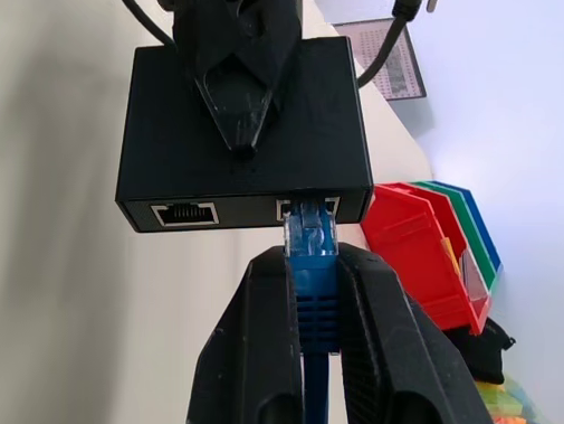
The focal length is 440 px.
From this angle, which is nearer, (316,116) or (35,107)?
(316,116)

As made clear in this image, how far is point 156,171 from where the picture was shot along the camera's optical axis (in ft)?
0.356

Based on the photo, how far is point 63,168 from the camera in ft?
0.666

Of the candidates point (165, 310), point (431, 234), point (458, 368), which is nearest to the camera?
point (458, 368)

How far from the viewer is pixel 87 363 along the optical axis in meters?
0.175

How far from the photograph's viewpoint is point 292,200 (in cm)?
10.8

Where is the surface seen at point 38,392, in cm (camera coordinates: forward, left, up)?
(15.5, 8.9, -6.6)

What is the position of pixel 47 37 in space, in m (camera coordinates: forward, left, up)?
(0.227, 0.124, 0.092)

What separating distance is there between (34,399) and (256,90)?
13.5 centimetres

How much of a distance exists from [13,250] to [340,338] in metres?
0.145

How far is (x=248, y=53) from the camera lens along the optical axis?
0.375ft

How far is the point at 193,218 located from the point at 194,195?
0.010 m

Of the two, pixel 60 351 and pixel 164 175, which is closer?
pixel 164 175

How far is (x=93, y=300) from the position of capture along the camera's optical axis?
18.9 centimetres

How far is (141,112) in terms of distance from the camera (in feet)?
0.380

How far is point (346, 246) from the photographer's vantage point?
0.095 meters

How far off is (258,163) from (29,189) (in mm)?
128

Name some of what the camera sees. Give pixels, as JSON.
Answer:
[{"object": "blue Ethernet cable", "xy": [312, 275]}]
